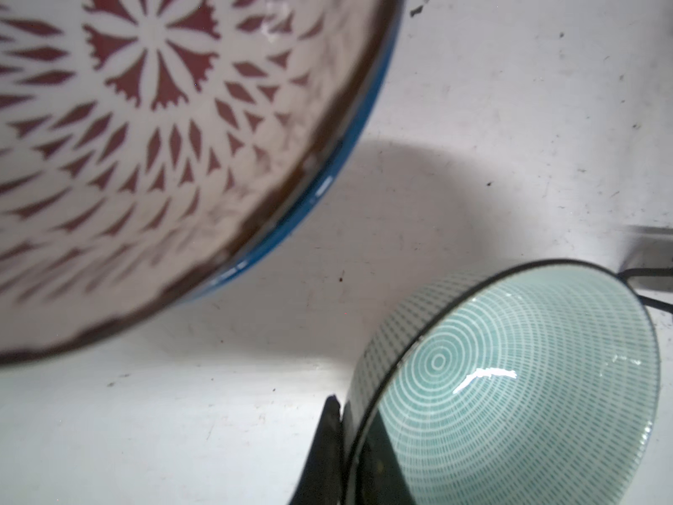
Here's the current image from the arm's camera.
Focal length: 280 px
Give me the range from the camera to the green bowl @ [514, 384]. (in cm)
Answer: The depth is 12.2cm.
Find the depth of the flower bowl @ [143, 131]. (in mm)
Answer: I'd estimate 73mm.
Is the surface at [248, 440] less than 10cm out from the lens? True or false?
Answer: false
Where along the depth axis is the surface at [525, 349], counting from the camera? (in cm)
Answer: Its depth is about 11.5cm.
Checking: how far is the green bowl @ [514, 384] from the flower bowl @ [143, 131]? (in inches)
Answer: Around 6.2in, point to point.
